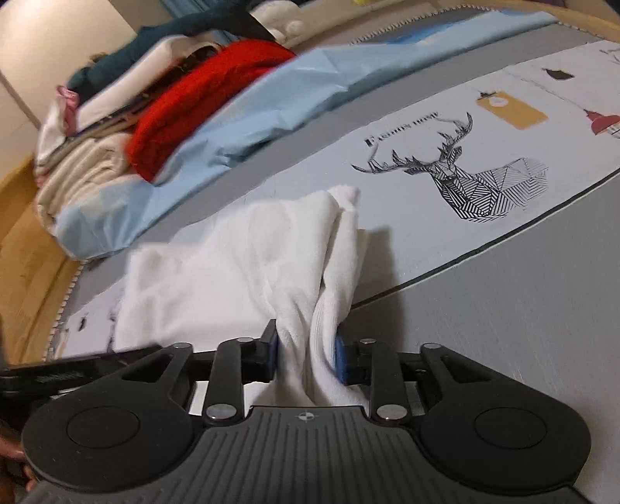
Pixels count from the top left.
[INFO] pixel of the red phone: not found
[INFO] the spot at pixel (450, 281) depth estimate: 21 cm
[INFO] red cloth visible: yes
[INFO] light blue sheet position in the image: (291, 101)
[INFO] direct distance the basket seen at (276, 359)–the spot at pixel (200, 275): not in frame
